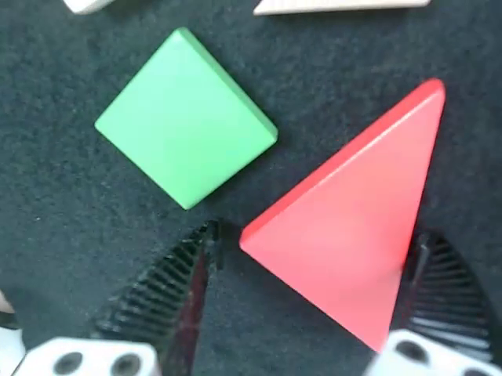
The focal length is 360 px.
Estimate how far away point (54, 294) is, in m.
0.154
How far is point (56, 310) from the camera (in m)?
0.160
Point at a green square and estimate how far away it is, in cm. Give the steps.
Pixel: (186, 128)
Endpoints: (136, 74), (235, 172)
Size in the image = √((235 − 136)² + (172 − 74)²) = 139 px
Real size ≈ 3.6 cm
Distance = focal length × real size ÷ size in the image = 360 × 3.6 ÷ 139 = 9.3 cm
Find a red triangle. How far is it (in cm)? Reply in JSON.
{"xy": [353, 227], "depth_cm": 10.7}
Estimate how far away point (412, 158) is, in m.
0.094
